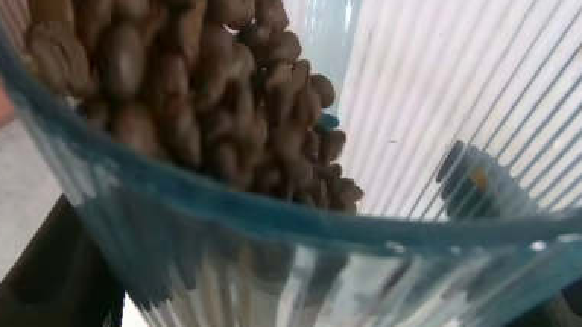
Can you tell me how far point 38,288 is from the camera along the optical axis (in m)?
0.076

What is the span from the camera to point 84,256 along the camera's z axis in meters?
0.082

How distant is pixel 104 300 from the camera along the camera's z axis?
0.084 metres

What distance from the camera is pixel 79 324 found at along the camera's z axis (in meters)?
0.073

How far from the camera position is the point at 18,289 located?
74 mm
